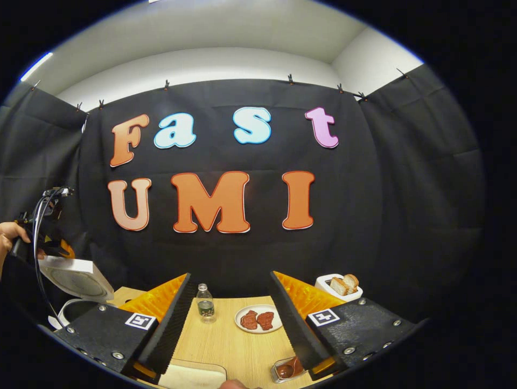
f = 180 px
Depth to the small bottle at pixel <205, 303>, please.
~46.9 centimetres
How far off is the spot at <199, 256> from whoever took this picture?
~73.5 centimetres
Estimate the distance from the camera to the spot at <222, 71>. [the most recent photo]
~83.4 centimetres
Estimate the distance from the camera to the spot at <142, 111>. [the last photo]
~70.9 centimetres
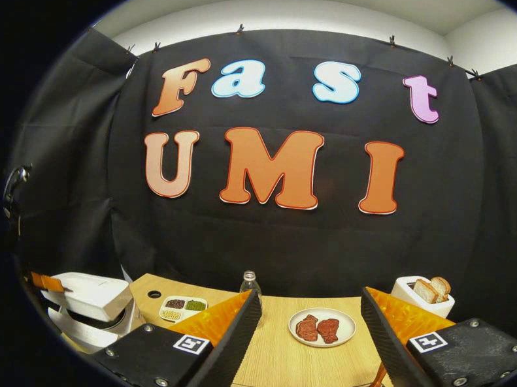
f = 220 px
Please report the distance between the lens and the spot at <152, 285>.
~71.9 centimetres
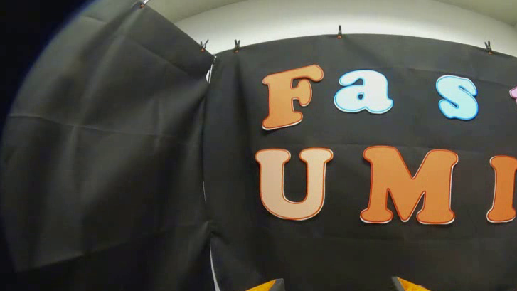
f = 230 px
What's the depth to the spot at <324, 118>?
~88.3 centimetres
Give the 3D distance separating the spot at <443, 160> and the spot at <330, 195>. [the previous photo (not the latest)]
~52.6 centimetres
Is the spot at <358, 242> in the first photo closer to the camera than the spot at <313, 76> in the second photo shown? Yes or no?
No
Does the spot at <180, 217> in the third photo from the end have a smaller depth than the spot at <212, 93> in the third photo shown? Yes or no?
Yes
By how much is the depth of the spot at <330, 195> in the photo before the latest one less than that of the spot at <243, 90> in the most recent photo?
40.0 centimetres
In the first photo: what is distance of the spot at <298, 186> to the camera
~80.3 centimetres
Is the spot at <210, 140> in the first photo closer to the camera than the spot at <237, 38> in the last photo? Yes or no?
Yes
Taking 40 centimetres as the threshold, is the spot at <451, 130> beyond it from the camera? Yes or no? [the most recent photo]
Yes
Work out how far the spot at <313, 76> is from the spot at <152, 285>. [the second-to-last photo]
~114.8 centimetres
